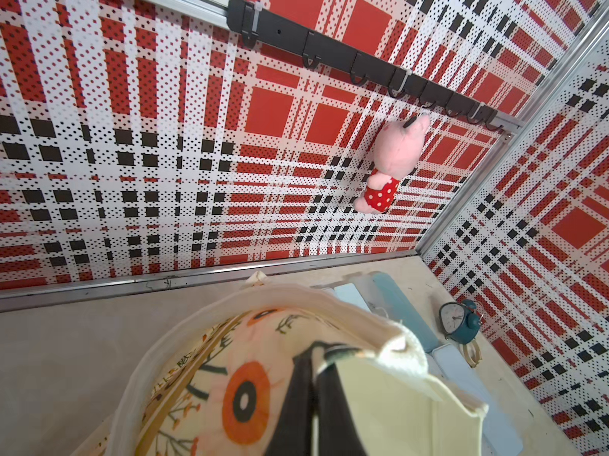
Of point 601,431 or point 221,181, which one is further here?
point 601,431

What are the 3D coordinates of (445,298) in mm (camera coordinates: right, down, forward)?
(435, 203, 778)

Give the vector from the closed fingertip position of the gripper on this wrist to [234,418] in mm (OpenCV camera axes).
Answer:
(-36, 35, 27)

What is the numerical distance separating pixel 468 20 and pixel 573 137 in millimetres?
425

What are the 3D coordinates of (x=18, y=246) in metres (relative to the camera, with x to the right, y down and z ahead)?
(-0.439, 0.026, 0.409)

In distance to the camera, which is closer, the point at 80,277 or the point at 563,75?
the point at 80,277

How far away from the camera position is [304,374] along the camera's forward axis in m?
0.081

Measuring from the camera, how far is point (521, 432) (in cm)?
54.2

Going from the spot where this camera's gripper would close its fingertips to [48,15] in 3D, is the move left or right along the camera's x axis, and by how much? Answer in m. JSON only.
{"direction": "left", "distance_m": 0.257}

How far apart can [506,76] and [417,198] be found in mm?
333

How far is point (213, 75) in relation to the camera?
0.351 m

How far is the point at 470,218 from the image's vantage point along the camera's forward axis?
80.7cm

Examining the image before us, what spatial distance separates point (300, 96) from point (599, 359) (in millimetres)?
860

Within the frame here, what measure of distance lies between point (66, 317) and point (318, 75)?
54.4cm

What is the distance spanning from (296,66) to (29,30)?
0.291 meters

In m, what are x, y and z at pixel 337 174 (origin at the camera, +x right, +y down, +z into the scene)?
(0.076, -0.115, 0.578)

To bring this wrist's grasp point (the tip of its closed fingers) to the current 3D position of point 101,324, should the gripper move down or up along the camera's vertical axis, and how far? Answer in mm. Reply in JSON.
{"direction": "down", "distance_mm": 99}

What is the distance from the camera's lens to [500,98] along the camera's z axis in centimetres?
59.9

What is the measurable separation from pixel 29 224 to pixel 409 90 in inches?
24.78

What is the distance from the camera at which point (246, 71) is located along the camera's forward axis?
0.361 m

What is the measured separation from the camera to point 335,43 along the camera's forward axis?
339mm

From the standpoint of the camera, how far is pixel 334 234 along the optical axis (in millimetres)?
740

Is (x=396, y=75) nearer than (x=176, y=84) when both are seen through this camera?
No

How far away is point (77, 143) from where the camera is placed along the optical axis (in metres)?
0.346

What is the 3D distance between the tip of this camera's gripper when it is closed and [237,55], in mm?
375

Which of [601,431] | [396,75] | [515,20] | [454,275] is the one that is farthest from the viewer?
[454,275]

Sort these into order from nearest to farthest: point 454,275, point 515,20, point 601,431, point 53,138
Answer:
point 53,138, point 515,20, point 601,431, point 454,275
